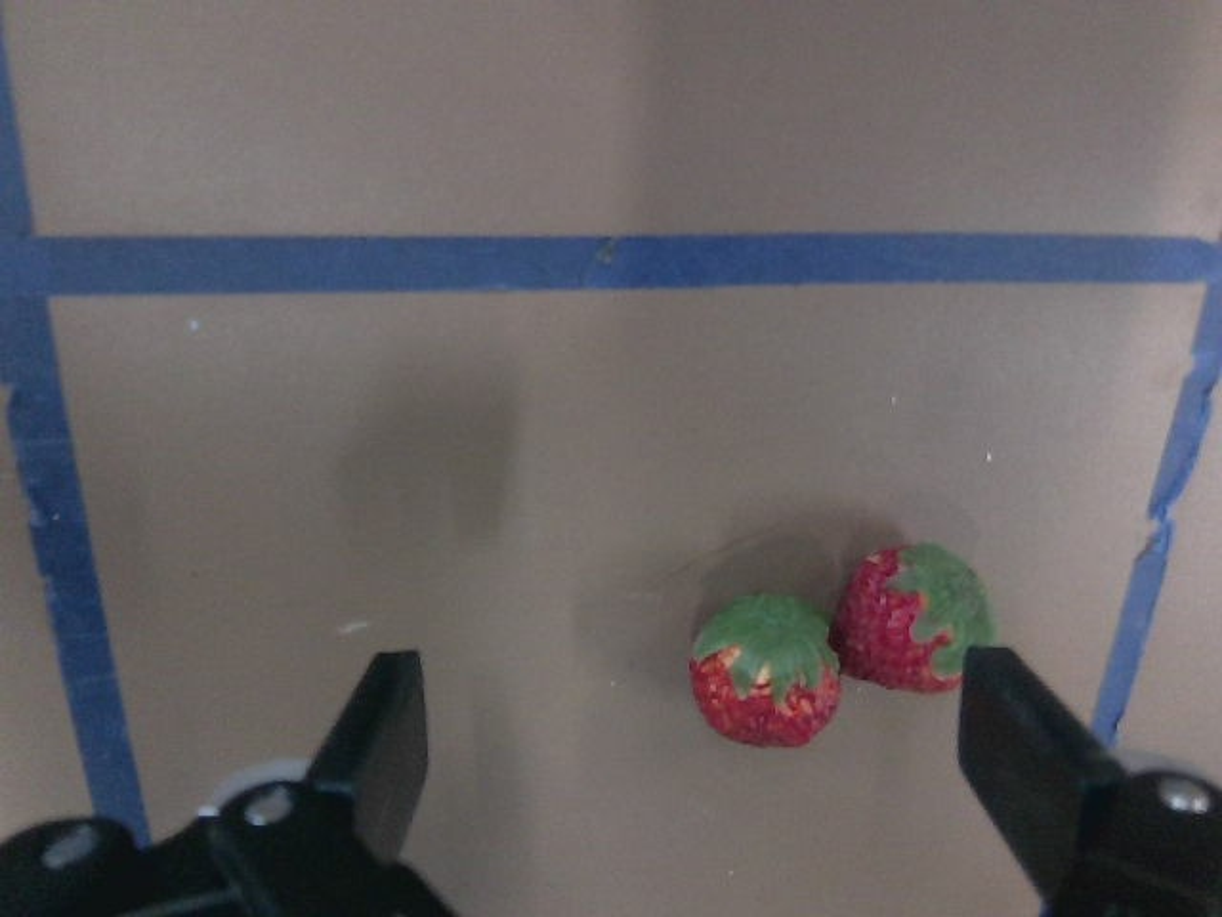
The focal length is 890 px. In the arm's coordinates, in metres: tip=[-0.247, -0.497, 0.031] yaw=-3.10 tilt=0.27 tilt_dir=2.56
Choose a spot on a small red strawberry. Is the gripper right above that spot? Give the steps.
Small red strawberry: pixel (766, 682)
Going straight down, the gripper lands at: (647, 580)
Offset right in the image: about 0.019 m
Offset up in the image: about -0.012 m
Image right, in the arm's axes = (cos(yaw), sin(yaw)) = (cos(-3.10), sin(-3.10)) = (-0.999, -0.042)
Image up, in the arm's axes = (-sin(yaw), cos(yaw)) = (0.042, -0.999)
Move = offset right * image right + offset up * image up = 0.019 * (-0.999, -0.042) + (-0.012) * (0.042, -0.999) = (-0.019, 0.011) m
New position = tip + move = (-0.247, -0.497) + (-0.019, 0.011) = (-0.266, -0.486) m
Distance to move = sqrt((-0.019)^2 + 0.011^2) = 0.022 m
Lined up (within 0.02 m)? 0.022 >= 0.02, so no
